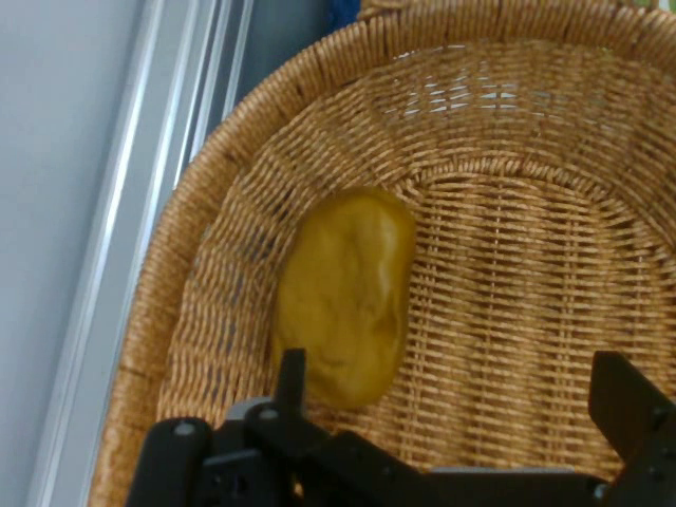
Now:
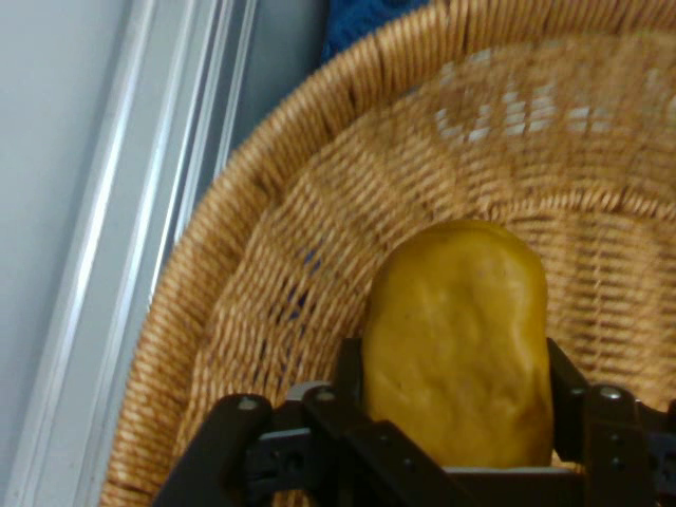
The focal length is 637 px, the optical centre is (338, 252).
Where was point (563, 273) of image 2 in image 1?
[472, 222]
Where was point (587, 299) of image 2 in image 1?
[488, 242]
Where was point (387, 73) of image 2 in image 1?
[325, 74]
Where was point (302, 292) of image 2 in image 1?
[271, 237]
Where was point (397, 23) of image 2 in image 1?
[330, 38]
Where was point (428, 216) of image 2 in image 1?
[371, 177]
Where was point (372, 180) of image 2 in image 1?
[325, 150]
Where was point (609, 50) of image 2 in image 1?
[500, 52]
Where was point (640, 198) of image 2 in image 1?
[535, 164]
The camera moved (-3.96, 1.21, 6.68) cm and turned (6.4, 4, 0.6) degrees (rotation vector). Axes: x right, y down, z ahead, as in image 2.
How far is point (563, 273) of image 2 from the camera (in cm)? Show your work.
In image 1: (472, 222)
Lens distortion: small
With the camera's turn undone = (472, 222) rotated by (-6.4, -4, -0.6) degrees = (426, 292)
Disparity in x = 426 - 563 = -137 px
Pixels from centre = 426 - 338 = 88 px
Depth = (focal length * move right - pixels from centre * move ahead) / disparity = (637 * (-3.96) - 88 * 6.68) / (-137) = (-2522.52 - 587.84) / (-137) = -3110.36 / (-137) = 22.7 cm
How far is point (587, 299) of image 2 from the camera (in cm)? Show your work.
In image 1: (488, 242)
Lens distortion: small
With the camera's turn undone = (488, 242) rotated by (-6.4, -4, -0.6) degrees = (443, 312)
Disparity in x = 443 - 587 = -144 px
Pixels from centre = 443 - 338 = 105 px
Depth = (focal length * move right - pixels from centre * move ahead) / disparity = (637 * (-3.96) - 105 * 6.68) / (-144) = (-2522.52 - 701.4) / (-144) = -3223.92 / (-144) = 22.4 cm
